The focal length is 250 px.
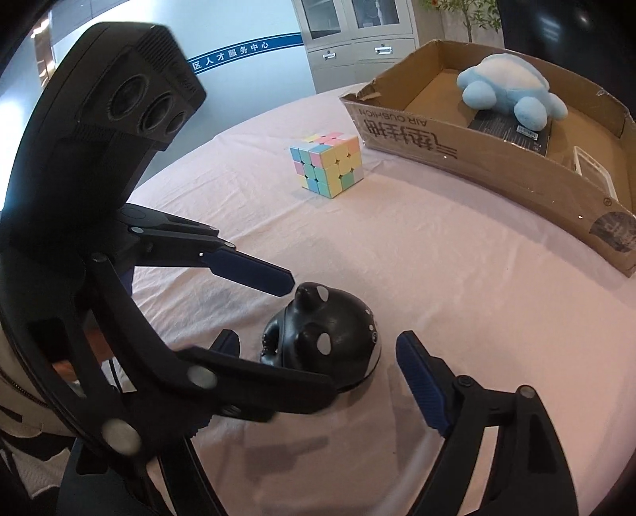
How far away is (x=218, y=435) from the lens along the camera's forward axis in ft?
0.357

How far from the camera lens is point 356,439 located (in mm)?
98

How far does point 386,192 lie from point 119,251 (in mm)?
227

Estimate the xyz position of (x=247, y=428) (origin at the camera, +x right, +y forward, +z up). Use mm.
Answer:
(-38, 111, -93)

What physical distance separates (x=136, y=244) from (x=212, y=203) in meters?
0.234

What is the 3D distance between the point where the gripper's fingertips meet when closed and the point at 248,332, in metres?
0.055

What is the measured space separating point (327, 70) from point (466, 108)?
1297 millimetres

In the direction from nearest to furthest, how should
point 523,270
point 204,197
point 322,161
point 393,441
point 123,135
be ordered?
point 123,135 → point 393,441 → point 523,270 → point 322,161 → point 204,197

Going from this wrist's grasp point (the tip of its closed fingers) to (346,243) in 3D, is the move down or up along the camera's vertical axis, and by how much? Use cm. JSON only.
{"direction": "up", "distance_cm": 5.2}

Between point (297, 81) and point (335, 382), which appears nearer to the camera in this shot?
point (335, 382)

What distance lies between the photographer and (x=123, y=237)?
8.9 cm

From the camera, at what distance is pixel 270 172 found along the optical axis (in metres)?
0.326

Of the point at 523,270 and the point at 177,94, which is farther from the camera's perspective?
the point at 523,270

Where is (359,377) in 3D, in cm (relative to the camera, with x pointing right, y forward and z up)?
(2.0, 9.9, -5.1)

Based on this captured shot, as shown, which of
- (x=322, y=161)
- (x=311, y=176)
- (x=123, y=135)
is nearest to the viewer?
(x=123, y=135)

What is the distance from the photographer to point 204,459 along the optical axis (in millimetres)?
98

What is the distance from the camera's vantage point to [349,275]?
0.172 metres

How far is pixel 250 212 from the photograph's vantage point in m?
0.263

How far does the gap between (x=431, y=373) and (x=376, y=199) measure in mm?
181

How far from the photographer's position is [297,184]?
0.926ft

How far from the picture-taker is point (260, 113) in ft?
4.286

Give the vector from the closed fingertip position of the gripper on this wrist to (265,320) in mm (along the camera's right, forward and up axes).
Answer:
(-35, 31, -2)

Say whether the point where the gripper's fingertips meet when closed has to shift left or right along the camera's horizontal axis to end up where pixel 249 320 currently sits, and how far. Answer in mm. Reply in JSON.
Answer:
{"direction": "left", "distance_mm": 47}

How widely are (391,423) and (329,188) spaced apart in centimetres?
20.9

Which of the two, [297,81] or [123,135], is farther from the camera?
[297,81]

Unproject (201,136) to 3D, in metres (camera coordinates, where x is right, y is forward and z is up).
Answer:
(-0.681, 1.205, 0.761)

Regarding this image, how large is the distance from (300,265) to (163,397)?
152mm
